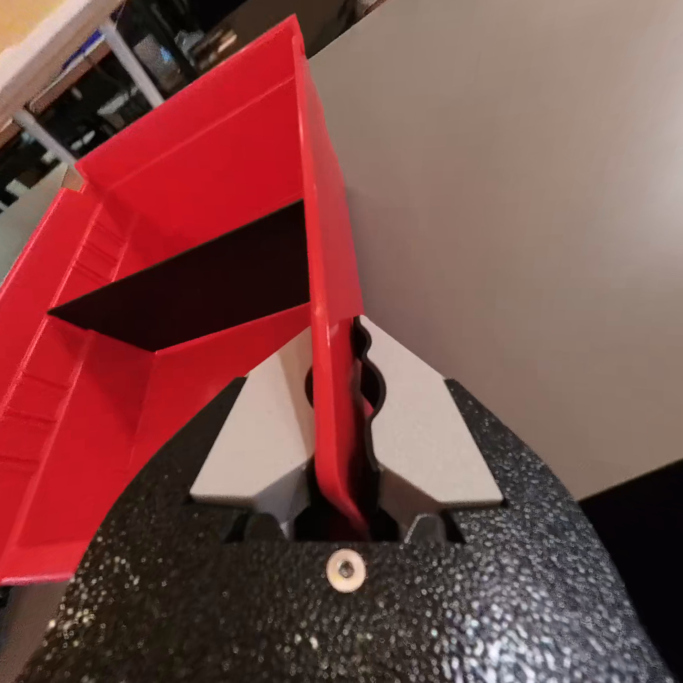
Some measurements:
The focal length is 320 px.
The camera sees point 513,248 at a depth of 196 millimeters.
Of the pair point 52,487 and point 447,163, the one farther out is point 447,163.
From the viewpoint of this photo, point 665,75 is 206 millimeters away.
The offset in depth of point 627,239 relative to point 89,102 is -1208 millimeters.
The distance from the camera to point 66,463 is 194 millimeters.
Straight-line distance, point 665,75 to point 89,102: 1922 millimeters.
